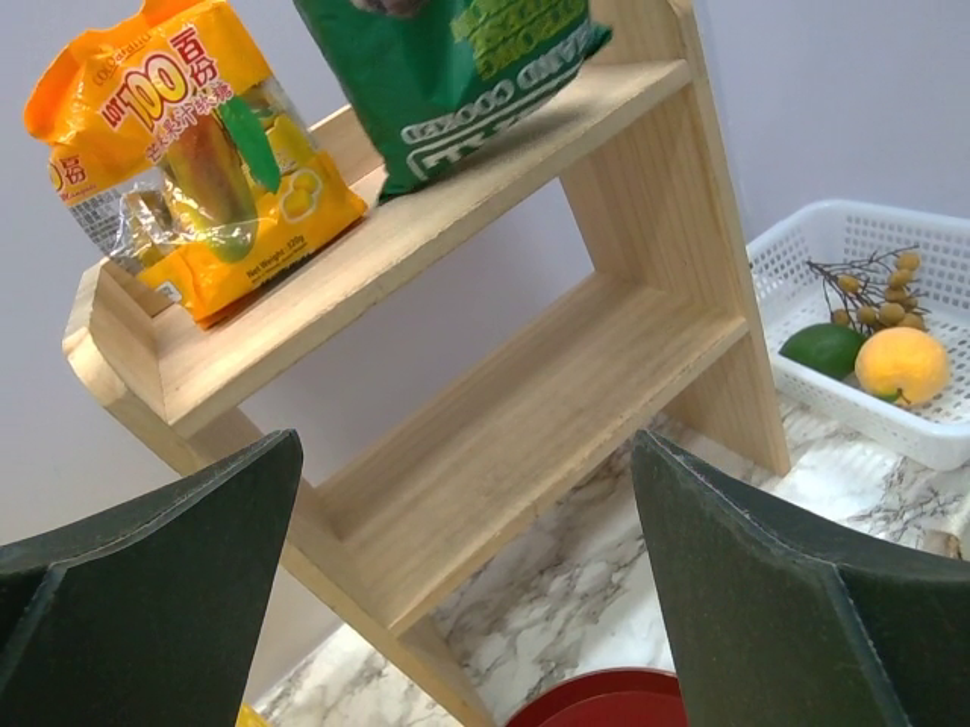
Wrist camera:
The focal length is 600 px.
Q: how much to nudge the hand left or right for the yellow-orange snack packet located at column 190, row 170
Measure in cm. No need to be exact.
A: 17 to the left
Q: what's the forward distance to the yellow-orange snack packet located at column 190, row 170 from the fingertips along the gripper's pointing direction
Measure in cm. No need to be exact. Just the number.
A: 23
Q: how far sideways is the dark-green chip bag located at column 440, row 74 from the tool tip
Measure in cm. No need to be exact.
A: 2 to the left
Q: Is the dark-green chip bag located at column 440, row 74 still farther away than 10 cm along the line the tool tip is pointing?
A: yes
